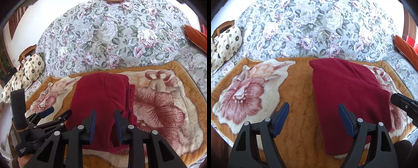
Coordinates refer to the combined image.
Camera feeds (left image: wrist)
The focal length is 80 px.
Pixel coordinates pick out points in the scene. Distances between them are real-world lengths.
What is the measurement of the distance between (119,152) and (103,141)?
7.4cm

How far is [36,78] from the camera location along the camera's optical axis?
532 millimetres

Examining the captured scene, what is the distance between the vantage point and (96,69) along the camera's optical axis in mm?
495

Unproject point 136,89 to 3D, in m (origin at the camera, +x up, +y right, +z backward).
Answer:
(0.008, 0.115, -0.274)

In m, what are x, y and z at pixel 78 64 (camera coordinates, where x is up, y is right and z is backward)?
(0.189, -0.178, -0.503)

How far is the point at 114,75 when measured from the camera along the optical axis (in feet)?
0.79

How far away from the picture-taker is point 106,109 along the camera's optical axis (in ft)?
0.53

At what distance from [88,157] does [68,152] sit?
16.8 centimetres

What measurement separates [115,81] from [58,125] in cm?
17.7

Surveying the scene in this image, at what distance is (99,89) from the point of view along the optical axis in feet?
0.75

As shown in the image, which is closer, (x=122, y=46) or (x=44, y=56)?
(x=122, y=46)

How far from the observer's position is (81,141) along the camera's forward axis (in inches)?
2.47

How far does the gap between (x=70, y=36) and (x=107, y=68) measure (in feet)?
1.23

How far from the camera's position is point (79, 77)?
1.628 ft

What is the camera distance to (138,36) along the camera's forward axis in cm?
33.2

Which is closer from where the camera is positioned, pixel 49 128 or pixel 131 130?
pixel 131 130
